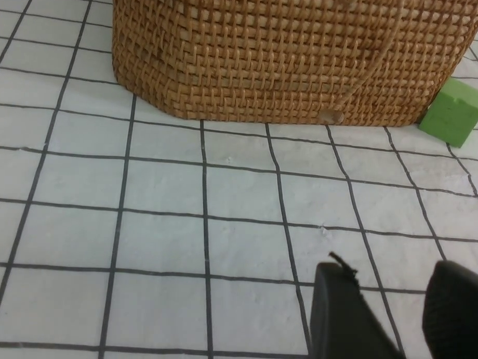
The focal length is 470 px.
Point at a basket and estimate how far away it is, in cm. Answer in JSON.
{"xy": [278, 53], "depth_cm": 30.1}
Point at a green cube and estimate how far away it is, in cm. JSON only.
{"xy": [456, 110], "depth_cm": 34.9}
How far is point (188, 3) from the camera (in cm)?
27.0
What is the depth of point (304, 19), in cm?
28.7
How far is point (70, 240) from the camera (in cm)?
24.0
